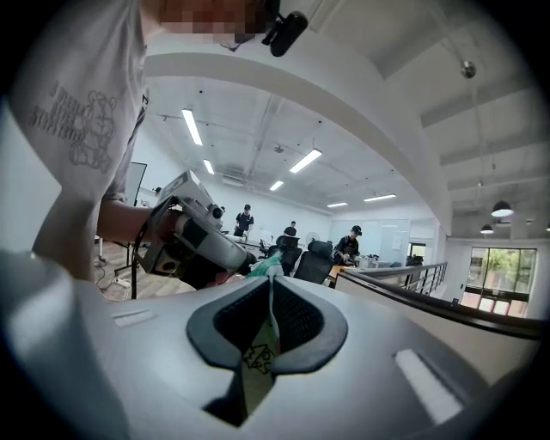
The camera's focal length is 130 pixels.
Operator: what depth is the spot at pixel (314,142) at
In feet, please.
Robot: 10.3
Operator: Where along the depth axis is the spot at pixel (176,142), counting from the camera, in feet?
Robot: 11.8
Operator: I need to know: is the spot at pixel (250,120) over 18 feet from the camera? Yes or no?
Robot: No
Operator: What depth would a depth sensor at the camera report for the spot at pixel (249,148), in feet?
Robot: 12.3
